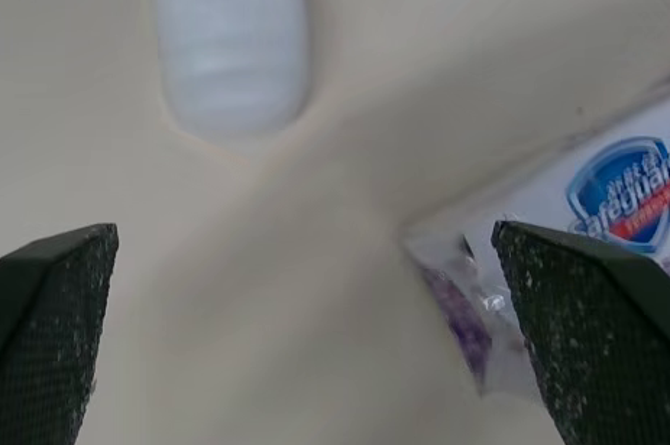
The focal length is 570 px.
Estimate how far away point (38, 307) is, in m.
0.07
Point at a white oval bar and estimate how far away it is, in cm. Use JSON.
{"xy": [230, 19], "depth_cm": 17.1}
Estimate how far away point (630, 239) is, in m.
0.16
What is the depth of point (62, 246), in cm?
8.3
